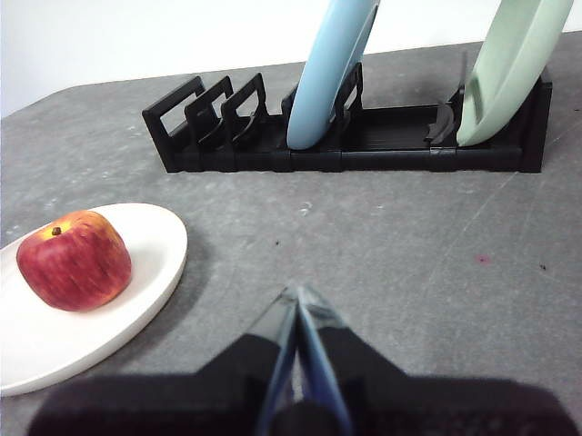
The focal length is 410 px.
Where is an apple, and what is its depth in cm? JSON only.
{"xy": [74, 262], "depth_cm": 28.6}
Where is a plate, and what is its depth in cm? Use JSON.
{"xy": [348, 20], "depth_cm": 32.0}
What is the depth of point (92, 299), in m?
0.302
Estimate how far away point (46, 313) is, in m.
0.328
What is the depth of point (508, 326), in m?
0.241
